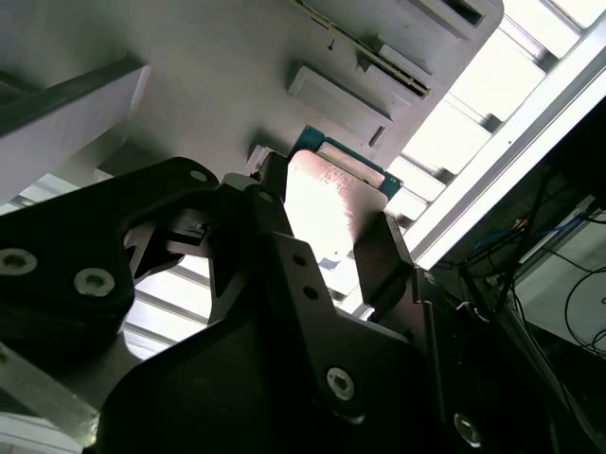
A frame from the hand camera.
farther-by the cpu at (332,199) vs pixel (362,345)	2.7 inches
distance from camera to pixel (597,224)	41.7 inches
spatial distance pixel (222,79) to pixel (597,224)	48.7 inches
pixel (441,241) depth (from camera)	10.3 inches
more remote of pixel (135,176) and pixel (421,79)	pixel (421,79)
pixel (222,396) z distance from camera	2.4 inches
